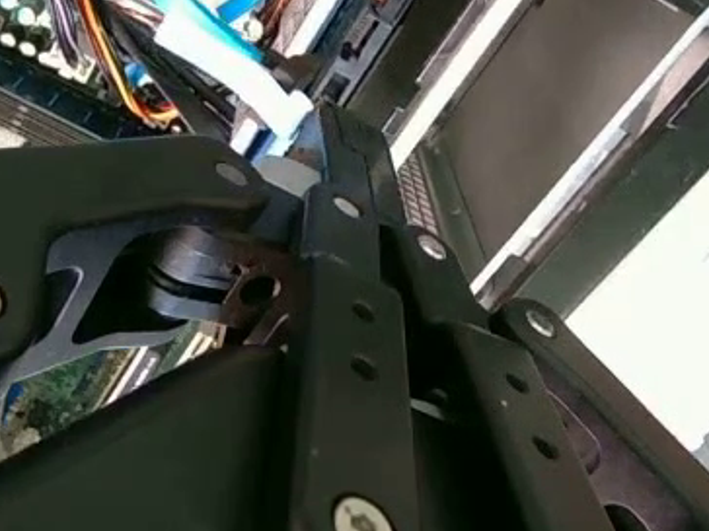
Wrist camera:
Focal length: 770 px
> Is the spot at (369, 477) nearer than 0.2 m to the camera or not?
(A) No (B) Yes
(B)
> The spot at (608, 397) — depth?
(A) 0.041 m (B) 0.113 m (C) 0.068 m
(B)
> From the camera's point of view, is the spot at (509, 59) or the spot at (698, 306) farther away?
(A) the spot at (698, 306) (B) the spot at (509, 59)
(A)
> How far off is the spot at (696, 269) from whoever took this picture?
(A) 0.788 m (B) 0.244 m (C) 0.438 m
(C)
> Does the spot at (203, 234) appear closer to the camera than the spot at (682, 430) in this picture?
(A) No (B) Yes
(B)
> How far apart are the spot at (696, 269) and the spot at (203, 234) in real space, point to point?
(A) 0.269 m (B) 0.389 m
(B)
